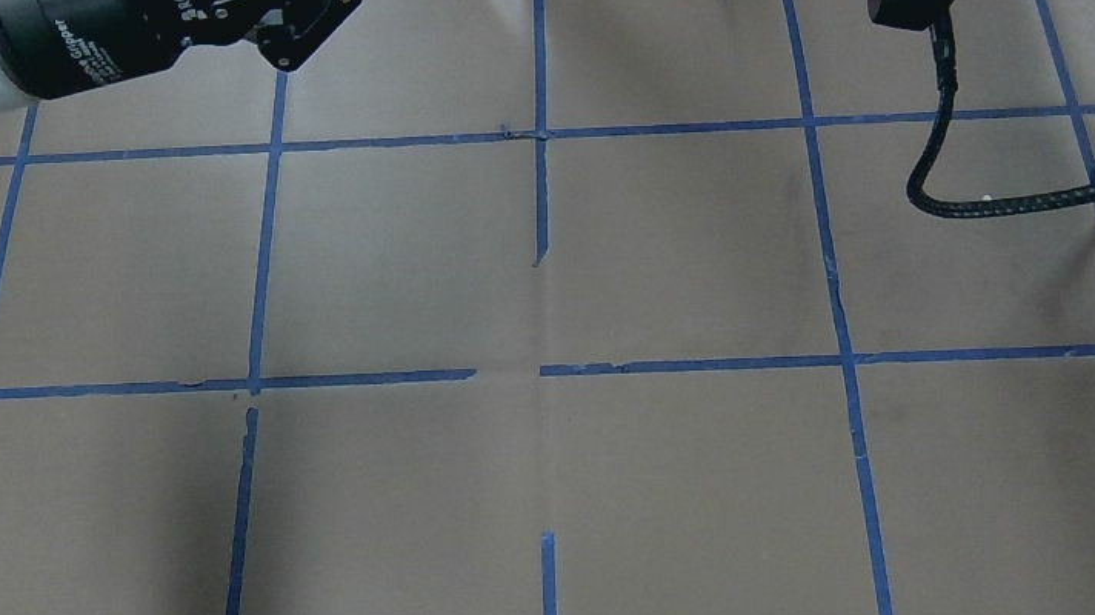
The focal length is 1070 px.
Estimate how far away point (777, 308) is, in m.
0.898
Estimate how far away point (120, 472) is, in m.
0.867
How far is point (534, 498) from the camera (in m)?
0.839
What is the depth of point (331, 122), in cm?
99.7
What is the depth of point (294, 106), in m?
1.009
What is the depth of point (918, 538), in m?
0.809
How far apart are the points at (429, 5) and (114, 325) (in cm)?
43.2
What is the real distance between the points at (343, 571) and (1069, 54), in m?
0.797
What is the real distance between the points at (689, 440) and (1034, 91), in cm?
46.8
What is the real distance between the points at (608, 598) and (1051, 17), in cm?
68.9
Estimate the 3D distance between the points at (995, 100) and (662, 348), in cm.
39.2
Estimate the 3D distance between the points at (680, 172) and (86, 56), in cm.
61.3
